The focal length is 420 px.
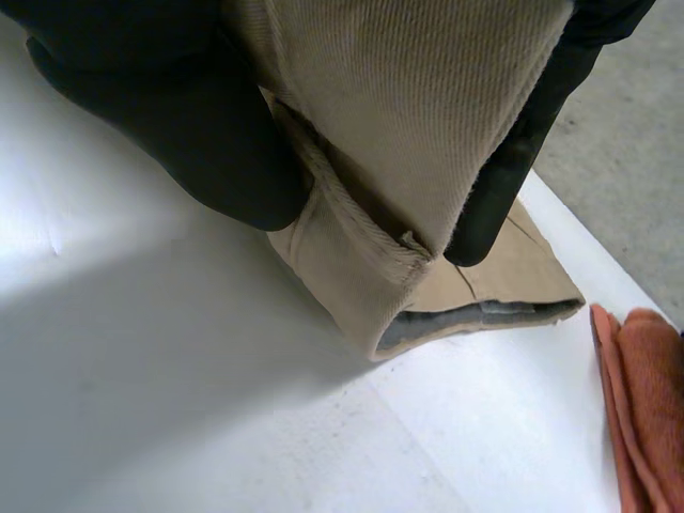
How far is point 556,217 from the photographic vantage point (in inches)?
20.80

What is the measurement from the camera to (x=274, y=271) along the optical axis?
0.612 ft

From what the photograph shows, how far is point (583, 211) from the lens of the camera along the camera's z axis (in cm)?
60.3

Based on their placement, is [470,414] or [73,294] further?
[470,414]

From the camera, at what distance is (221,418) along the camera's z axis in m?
0.14

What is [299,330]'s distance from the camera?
0.585 ft

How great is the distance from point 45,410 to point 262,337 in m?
0.07

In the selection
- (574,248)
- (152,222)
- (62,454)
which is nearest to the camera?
(62,454)

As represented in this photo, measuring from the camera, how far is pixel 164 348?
0.14 meters

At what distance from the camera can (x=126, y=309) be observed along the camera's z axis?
5.67 inches

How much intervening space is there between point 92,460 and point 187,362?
0.04 m

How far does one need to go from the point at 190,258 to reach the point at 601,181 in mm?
600

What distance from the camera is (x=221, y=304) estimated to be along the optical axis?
0.16m

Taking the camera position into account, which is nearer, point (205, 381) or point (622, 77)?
point (205, 381)

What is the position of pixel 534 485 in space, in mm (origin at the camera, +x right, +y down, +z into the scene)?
(98, 117, 209)

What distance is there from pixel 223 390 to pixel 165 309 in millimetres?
36

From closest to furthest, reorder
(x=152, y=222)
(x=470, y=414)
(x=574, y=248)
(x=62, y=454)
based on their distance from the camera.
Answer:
(x=62, y=454) < (x=152, y=222) < (x=470, y=414) < (x=574, y=248)

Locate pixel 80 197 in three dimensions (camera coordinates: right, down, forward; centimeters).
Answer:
(-9.7, -2.1, 15.7)

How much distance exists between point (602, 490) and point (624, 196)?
18.12 inches

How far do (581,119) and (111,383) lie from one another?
637 mm

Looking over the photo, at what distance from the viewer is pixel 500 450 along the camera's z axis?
0.21 m

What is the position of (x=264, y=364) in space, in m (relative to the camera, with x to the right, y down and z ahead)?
(-0.028, 0.043, 0.161)

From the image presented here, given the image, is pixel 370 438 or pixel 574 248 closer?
pixel 370 438
